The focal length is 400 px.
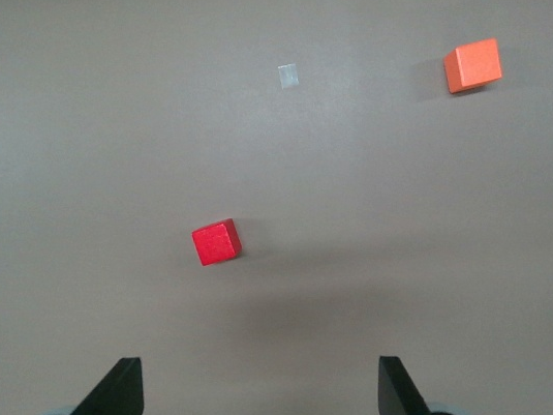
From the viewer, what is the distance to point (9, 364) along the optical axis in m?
0.634

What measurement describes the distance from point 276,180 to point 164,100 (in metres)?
0.193

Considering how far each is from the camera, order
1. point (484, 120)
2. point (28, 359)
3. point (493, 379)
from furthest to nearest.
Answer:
1. point (28, 359)
2. point (493, 379)
3. point (484, 120)

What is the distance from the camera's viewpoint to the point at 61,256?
0.607 metres

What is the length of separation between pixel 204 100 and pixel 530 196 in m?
0.471

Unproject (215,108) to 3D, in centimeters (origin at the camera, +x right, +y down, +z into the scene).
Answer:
(-8.5, -13.8, 56.4)

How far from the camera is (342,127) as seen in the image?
0.552 m

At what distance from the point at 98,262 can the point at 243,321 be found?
0.769 ft

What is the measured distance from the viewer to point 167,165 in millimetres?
579

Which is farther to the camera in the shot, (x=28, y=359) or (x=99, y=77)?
(x=28, y=359)

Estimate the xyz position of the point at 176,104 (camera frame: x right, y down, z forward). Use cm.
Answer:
(-14.1, -14.5, 56.8)

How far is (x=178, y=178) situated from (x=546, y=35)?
531 mm

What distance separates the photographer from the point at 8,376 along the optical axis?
0.636m

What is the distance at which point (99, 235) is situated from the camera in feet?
1.965

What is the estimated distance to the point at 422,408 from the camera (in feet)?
0.373

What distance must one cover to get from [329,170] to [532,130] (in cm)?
27.9

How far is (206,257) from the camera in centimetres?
53.8

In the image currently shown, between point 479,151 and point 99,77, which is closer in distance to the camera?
point 479,151

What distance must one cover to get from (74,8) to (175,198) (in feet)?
0.973

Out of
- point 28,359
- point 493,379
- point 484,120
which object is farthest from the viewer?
point 28,359

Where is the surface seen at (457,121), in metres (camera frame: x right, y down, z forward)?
(0.246, -0.116, 0.538)

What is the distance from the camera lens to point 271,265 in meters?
0.582
